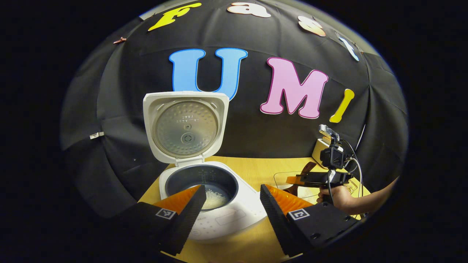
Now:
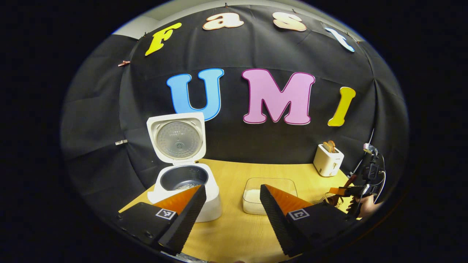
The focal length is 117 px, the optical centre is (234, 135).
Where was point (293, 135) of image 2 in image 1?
[299, 129]
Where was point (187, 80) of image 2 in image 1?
[199, 56]
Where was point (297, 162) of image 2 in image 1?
[298, 156]
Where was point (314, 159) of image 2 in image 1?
[313, 152]
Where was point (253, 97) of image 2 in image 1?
[275, 86]
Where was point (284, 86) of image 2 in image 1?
[303, 80]
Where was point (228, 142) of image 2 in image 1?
[236, 134]
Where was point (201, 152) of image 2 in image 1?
[214, 147]
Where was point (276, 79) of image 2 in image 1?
[298, 72]
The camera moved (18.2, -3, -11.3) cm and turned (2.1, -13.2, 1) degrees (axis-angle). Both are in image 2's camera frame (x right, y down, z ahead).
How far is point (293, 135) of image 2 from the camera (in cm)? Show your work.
Match in image 1: (299, 129)
Lens distortion: too large to triangulate
Estimated depth: about 59.3 cm
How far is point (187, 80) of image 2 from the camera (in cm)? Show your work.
Match in image 1: (199, 56)
Lens distortion: too large to triangulate
Estimated depth: about 52.0 cm
